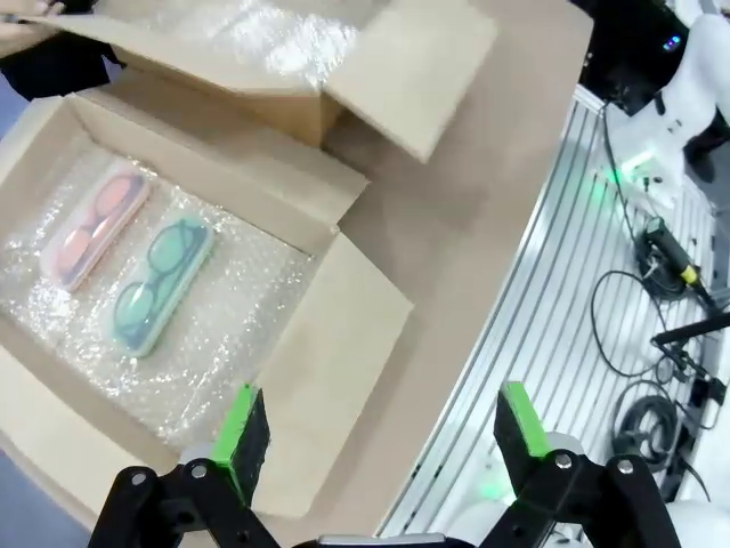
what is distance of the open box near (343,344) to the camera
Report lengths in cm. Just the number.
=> 34.9
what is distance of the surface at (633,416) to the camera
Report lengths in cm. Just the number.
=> 59.5
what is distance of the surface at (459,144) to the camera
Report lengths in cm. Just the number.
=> 51.5
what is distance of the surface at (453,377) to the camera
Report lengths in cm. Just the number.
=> 43.4
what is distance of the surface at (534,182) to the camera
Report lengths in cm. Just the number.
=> 52.1
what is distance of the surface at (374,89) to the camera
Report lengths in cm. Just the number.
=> 35.8
